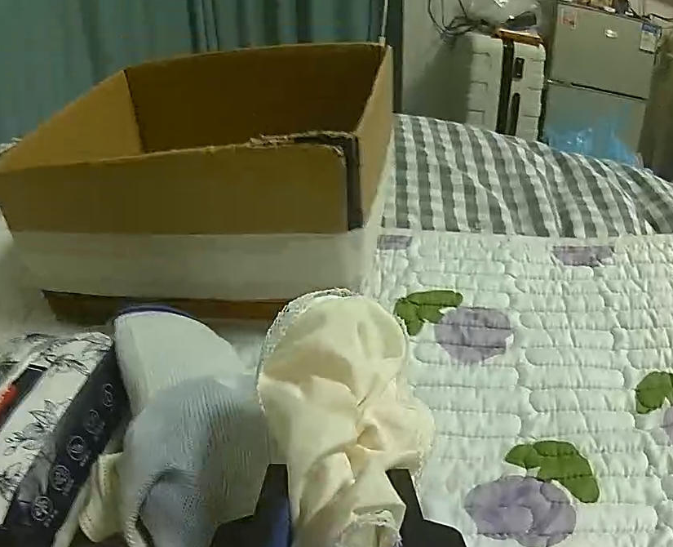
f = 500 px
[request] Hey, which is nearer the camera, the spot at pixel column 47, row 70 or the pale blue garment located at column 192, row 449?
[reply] pale blue garment located at column 192, row 449
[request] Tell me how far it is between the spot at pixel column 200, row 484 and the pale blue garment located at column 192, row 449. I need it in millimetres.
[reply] 11
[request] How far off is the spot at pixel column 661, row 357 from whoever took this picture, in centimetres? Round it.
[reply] 23
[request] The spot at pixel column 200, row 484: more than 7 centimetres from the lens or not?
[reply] yes
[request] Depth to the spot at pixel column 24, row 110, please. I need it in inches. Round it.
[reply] 43
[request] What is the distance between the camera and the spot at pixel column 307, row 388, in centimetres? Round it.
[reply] 11
